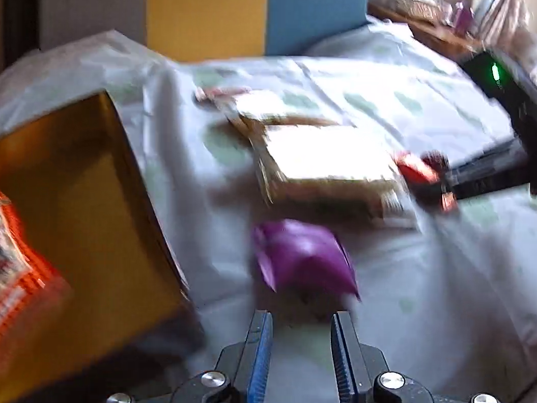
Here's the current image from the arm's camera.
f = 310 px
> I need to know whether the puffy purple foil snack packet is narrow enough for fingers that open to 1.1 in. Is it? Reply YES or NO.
NO
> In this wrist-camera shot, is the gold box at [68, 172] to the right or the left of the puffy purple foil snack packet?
left
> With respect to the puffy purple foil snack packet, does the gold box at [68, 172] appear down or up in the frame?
up
